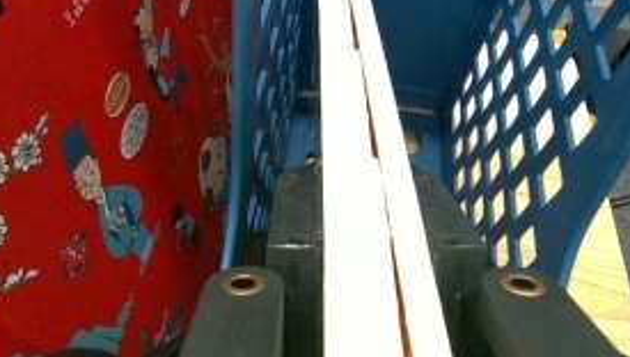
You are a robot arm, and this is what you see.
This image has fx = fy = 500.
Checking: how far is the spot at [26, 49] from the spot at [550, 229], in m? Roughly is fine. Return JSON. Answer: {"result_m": 0.13}
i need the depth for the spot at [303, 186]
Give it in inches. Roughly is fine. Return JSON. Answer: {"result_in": 4}
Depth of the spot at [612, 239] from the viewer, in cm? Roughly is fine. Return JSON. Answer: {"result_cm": 25}
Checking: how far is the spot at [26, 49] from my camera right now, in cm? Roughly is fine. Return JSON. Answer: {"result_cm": 9}
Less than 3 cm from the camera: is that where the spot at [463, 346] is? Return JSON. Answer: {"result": false}
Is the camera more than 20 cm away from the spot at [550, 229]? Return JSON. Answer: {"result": false}
